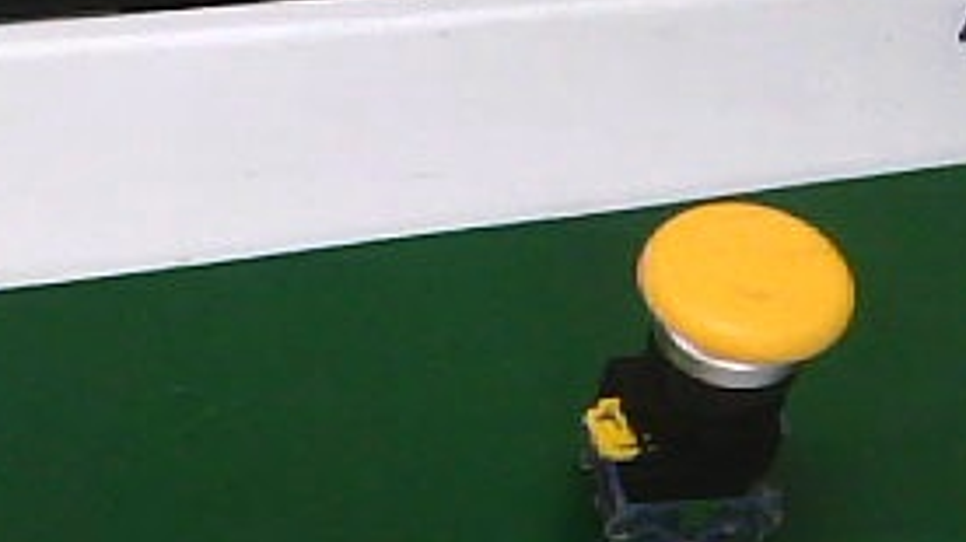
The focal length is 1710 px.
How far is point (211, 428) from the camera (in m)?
0.378
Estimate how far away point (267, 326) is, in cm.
39.6
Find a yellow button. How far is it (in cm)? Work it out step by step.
Position in the image: (733, 274)
Edge pixels: (638, 283), (852, 283)
Size in pixels = 852 - 638 = 214 px
Physical size ≈ 3.8 cm
Distance from the camera = focal length * physical size / size in pixels = 1710 * 3.8 / 214 = 30.4 cm
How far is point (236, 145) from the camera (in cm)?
53.3
